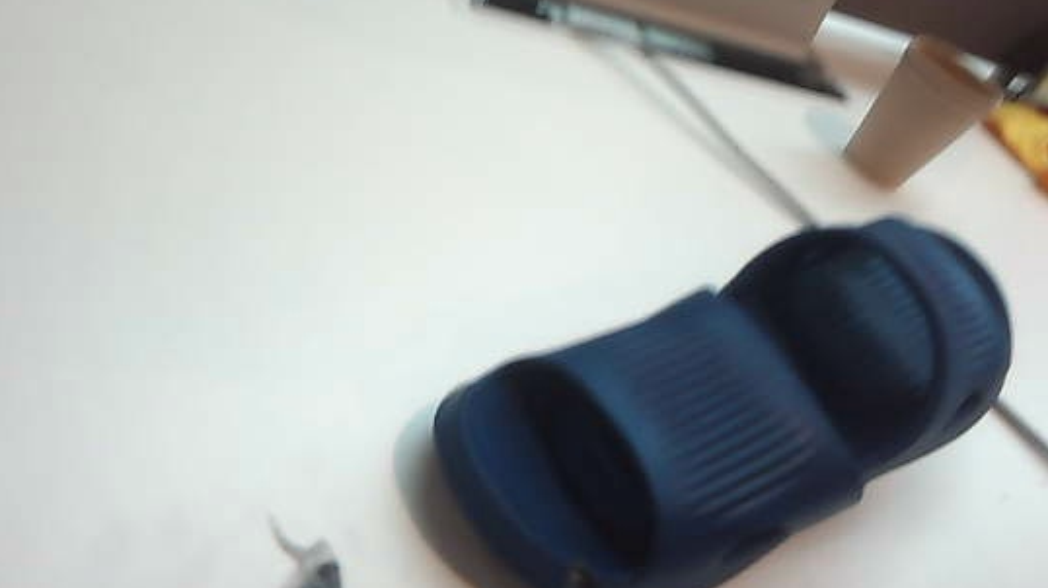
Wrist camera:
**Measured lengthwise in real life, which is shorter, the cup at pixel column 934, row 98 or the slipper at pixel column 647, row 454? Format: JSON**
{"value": "cup"}

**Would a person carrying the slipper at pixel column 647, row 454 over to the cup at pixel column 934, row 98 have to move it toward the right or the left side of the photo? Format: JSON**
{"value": "right"}

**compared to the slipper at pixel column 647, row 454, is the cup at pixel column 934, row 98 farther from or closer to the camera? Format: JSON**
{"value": "farther"}

